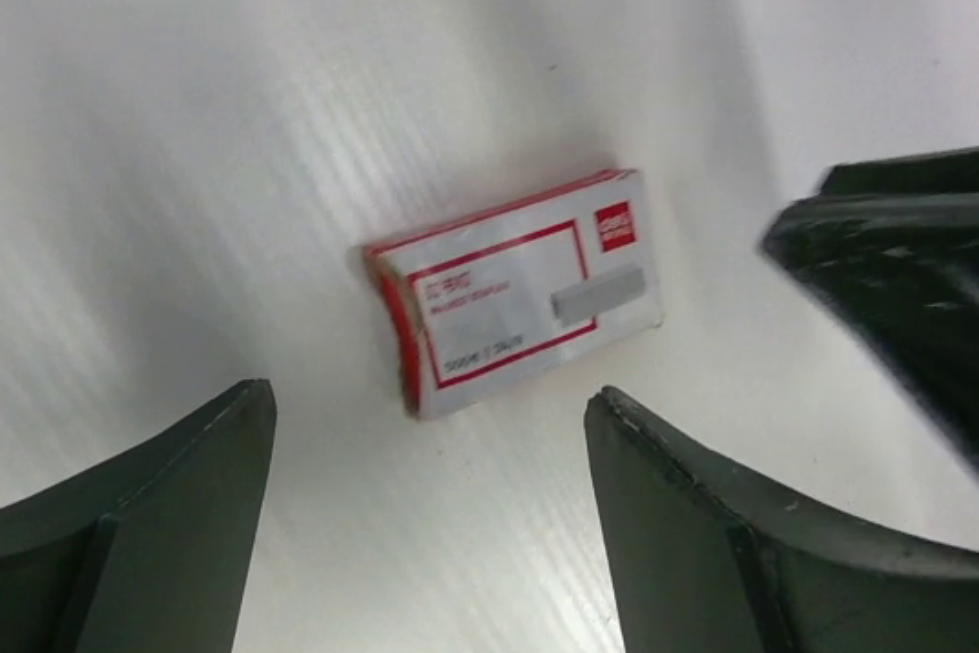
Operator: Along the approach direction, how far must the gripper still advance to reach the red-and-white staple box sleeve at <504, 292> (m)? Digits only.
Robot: 0.026
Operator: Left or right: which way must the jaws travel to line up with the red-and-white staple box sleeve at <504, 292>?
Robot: right
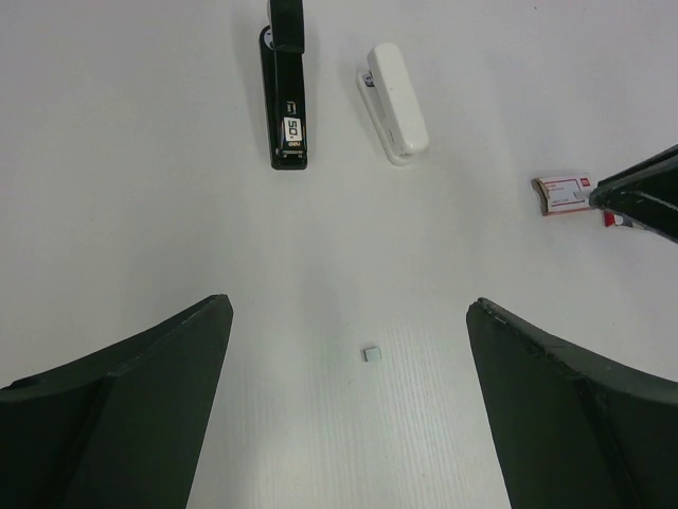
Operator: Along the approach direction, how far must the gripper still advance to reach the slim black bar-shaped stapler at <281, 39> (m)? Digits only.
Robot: 0.268
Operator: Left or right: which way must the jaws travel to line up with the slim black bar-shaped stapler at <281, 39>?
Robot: left
